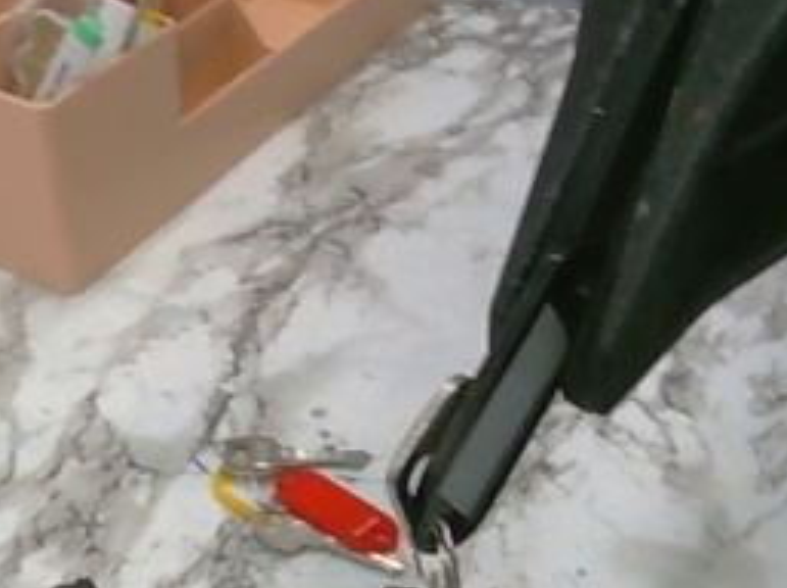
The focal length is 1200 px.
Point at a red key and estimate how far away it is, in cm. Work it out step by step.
Pixel: (326, 503)
Endpoints: (277, 475), (397, 549)
Span in pixels = √((397 − 277)² + (549 − 475)²) = 141 px
Real span ≈ 5.1 cm
Distance = focal length × real span / span in pixels = 1200 × 5.1 / 141 = 43.4 cm
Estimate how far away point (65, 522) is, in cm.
41.4
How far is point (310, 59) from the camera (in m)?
0.59
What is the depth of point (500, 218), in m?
0.54
